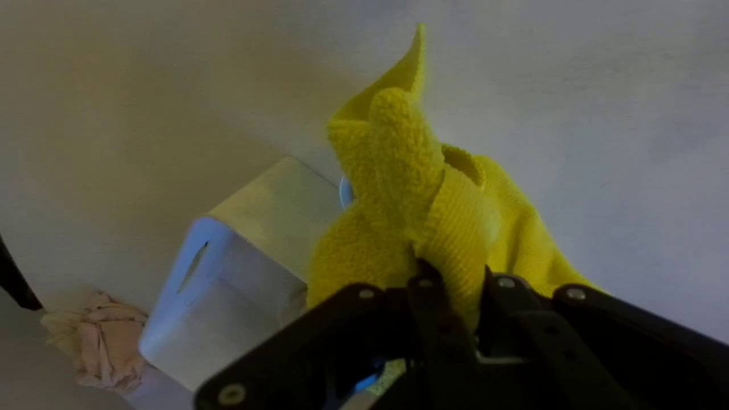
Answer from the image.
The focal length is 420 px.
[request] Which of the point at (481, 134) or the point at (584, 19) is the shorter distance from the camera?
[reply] point at (584, 19)
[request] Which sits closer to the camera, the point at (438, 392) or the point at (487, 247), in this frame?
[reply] point at (438, 392)
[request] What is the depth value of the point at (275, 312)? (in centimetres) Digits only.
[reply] 65.5
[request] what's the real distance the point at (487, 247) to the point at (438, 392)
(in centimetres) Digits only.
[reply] 7.5
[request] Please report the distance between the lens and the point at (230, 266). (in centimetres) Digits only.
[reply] 62.9
